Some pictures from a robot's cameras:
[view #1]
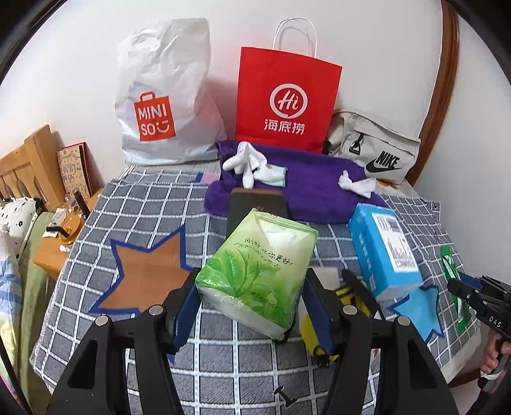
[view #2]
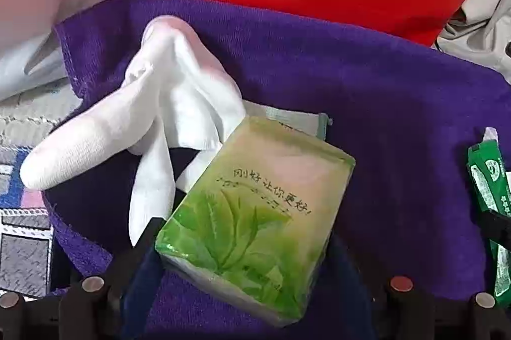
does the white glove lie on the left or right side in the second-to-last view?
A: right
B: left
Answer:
A
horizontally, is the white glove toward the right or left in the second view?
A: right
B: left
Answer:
B
